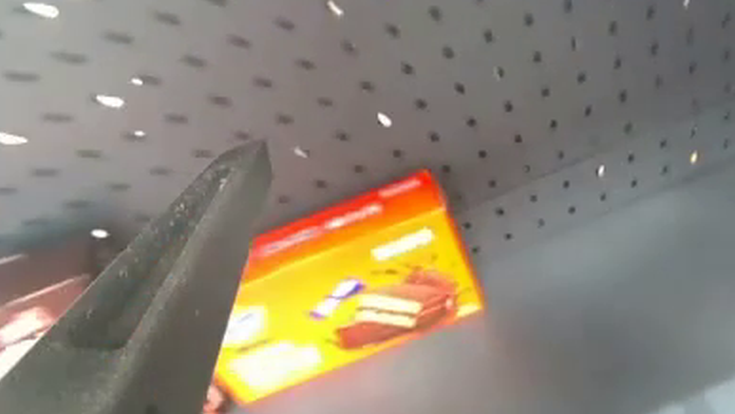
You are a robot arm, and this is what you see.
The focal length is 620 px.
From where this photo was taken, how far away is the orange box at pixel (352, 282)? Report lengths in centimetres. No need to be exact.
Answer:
38
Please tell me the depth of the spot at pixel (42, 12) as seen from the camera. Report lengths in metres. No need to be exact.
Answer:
0.30
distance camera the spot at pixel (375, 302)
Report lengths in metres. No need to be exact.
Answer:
0.39
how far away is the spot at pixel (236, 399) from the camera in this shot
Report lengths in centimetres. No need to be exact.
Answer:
43
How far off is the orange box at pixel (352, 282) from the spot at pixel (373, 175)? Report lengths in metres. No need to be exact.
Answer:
0.07
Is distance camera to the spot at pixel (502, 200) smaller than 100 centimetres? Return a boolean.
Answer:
True
